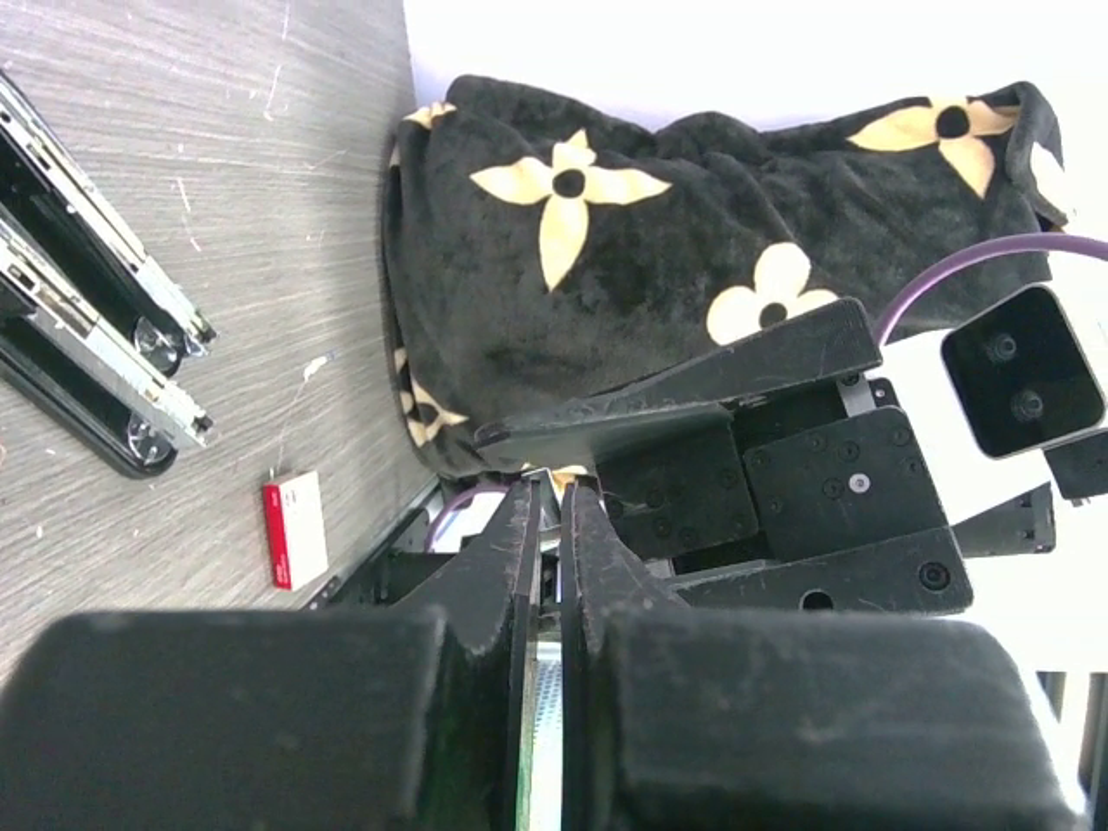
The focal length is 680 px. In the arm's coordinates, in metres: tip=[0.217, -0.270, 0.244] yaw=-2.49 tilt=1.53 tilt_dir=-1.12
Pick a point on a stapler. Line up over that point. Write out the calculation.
Stapler: at (97, 328)
Going straight down, the gripper lands: left of the image
Gap right in the image ≈ 0.042 m
Gap up in the image ≈ 0.101 m
Image right, in the arm's axes = (cos(yaw), sin(yaw)) = (cos(-2.49), sin(-2.49)) = (-0.795, -0.606)
Image up, in the arm's axes = (-sin(yaw), cos(yaw)) = (0.606, -0.795)
Move = gap right * image right + gap up * image up = 0.042 * (-0.795, -0.606) + 0.101 * (0.606, -0.795) = (0.028, -0.106) m
New position = tip + move = (0.217, -0.270) + (0.028, -0.106) = (0.245, -0.376) m
Distance to move = sqrt(0.028^2 + (-0.106)^2) = 0.110 m
Lined up already (within 0.02 m)? 0.110 >= 0.02, so no
